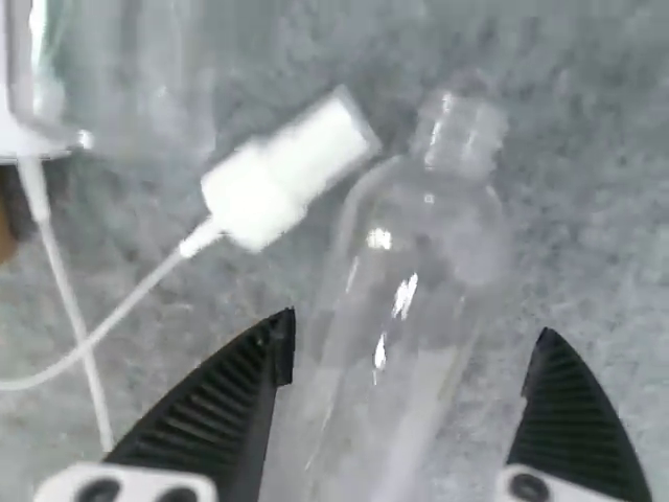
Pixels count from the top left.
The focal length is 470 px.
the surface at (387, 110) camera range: 4.7 in
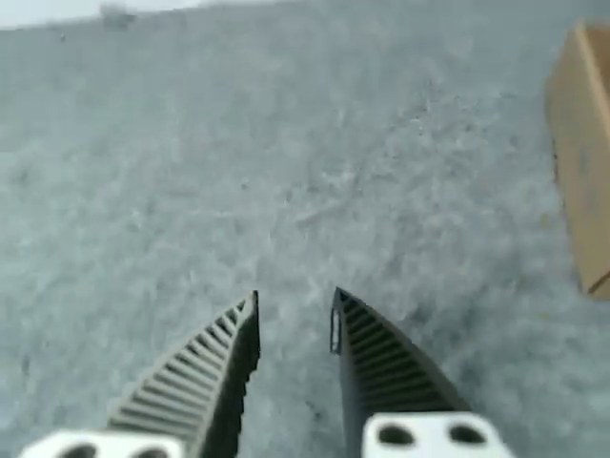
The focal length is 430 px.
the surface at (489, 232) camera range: 8.8 in
